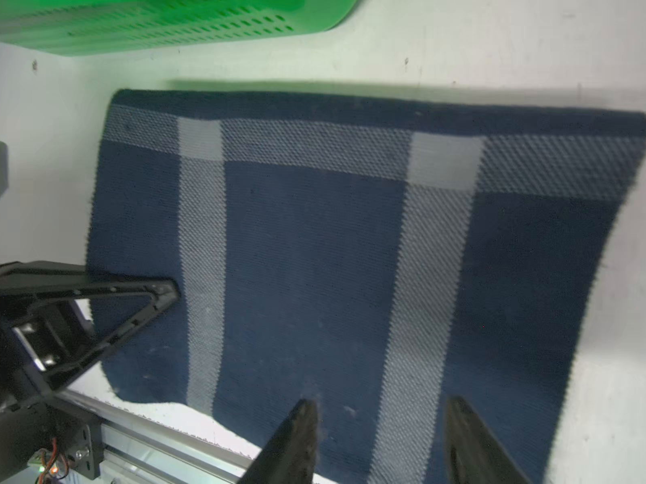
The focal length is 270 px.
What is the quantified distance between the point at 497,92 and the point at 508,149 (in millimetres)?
31

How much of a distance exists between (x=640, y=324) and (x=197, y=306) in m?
0.243

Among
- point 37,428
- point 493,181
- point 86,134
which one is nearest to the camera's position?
point 493,181

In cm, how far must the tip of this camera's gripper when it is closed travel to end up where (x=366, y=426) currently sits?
7.7

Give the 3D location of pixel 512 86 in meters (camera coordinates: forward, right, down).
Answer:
(0.122, 0.090, -0.069)

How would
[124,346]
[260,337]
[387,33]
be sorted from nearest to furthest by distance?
1. [387,33]
2. [260,337]
3. [124,346]

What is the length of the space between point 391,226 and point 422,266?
2.5 centimetres

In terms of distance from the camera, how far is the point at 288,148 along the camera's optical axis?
0.154 metres

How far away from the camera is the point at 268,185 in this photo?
0.535ft

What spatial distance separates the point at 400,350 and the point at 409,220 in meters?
0.065

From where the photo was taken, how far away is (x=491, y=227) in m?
0.120

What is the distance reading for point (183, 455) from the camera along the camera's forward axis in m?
0.258

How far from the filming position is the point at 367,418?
0.500 ft

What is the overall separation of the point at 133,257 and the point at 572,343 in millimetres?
262

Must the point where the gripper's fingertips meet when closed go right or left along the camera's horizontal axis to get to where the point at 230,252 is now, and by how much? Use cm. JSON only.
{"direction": "left", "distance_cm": 7.1}

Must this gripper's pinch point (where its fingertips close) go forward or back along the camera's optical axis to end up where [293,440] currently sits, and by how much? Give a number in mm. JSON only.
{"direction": "back", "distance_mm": 20}

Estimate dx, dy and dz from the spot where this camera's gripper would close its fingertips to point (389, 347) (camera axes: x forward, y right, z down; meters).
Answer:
(0.050, 0.023, 0.001)

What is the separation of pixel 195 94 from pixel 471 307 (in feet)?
0.642

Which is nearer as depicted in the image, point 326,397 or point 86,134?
point 326,397

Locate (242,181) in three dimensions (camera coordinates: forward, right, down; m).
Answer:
(0.170, -0.048, -0.034)

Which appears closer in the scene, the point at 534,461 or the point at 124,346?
the point at 534,461

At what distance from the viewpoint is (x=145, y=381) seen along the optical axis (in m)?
0.219

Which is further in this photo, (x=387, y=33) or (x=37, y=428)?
(x=37, y=428)

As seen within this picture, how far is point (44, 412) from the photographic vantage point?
325 mm

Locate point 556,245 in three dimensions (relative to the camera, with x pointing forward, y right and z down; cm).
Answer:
(11.1, 10.4, 0.1)

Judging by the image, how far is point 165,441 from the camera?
0.267 metres

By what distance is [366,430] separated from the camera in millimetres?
153
